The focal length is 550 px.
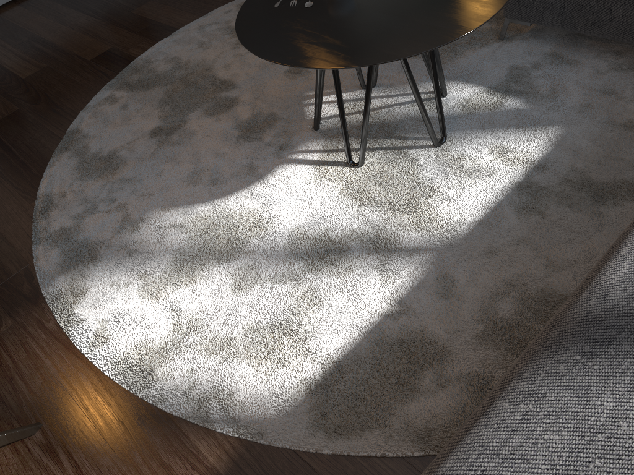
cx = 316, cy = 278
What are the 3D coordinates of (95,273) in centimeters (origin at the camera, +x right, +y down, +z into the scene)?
(-72, -2, 178)

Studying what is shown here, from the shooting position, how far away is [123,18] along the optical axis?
3167 millimetres

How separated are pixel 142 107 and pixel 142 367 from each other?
1405 mm

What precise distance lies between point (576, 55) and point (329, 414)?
1.67 meters

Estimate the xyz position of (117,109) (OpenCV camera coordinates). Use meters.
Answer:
(-0.90, -0.76, 2.46)

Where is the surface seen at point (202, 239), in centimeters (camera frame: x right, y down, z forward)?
(-38, -13, 179)

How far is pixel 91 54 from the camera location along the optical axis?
293cm

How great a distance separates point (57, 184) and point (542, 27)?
2.05 meters

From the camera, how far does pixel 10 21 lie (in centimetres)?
351

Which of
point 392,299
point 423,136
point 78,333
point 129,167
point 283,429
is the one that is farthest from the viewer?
point 129,167

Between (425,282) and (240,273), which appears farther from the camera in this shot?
(240,273)

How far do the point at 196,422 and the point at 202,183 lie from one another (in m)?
0.95

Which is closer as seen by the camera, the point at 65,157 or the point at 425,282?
the point at 425,282

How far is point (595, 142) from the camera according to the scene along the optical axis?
5.66ft

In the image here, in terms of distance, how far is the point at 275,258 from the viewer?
5.46 ft

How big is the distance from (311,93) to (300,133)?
26 cm

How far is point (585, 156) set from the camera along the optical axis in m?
1.70

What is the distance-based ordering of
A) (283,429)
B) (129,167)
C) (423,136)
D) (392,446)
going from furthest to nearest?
(129,167), (423,136), (283,429), (392,446)

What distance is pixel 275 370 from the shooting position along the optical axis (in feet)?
4.63

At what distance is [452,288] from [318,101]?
2.89 feet

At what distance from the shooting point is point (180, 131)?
2245 millimetres

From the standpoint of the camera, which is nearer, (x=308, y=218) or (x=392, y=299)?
(x=392, y=299)

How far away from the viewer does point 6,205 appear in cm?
216
